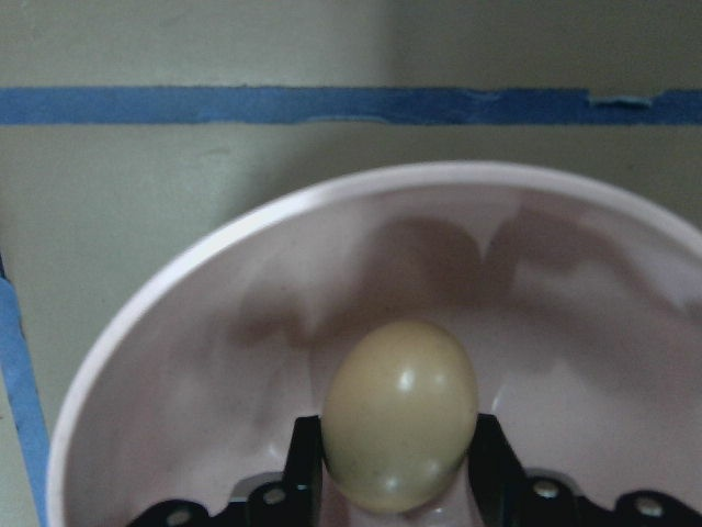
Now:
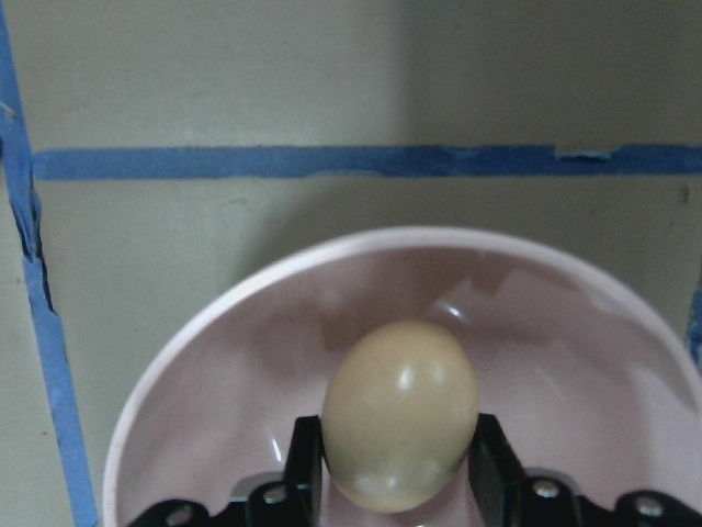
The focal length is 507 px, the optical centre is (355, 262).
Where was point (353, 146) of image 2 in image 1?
[354, 87]
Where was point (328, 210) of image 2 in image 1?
[324, 163]
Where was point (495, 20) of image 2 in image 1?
out of view
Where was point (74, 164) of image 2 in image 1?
[24, 105]
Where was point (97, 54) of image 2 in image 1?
out of view
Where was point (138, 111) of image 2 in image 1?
[100, 41]
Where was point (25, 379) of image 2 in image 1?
out of view
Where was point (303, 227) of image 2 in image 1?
[295, 183]
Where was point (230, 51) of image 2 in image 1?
out of view
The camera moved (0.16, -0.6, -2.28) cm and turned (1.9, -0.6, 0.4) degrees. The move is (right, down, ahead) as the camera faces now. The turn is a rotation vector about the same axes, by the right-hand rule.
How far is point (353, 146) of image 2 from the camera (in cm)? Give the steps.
Match in image 1: (354, 87)
Lens distortion: small
With the camera's turn undone = (354, 87) rotated by (-1.9, 0.6, -0.4) degrees = (358, 106)
Parallax in y = 106 - 146 = -40 px
Pixels from centre = 106 - 262 = -156 px
Depth = (focal length * move down - pixels from centre * move ahead) / parallax = (507 * (-0.6) - (-156) * (-2.28)) / (-40) = (-304.2 - 355.68) / (-40) = -659.88 / (-40) = 16.5 cm
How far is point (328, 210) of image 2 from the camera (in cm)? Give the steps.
Match in image 1: (324, 163)
Lens distortion: small
With the camera's turn undone = (324, 163) rotated by (-1.9, 0.6, -0.4) degrees = (329, 181)
Parallax in y = 181 - 210 = -29 px
Pixels from centre = 181 - 262 = -81 px
Depth = (focal length * move down - pixels from centre * move ahead) / parallax = (507 * (-0.6) - (-81) * (-2.28)) / (-29) = (-304.2 - 184.68) / (-29) = -488.88 / (-29) = 16.9 cm
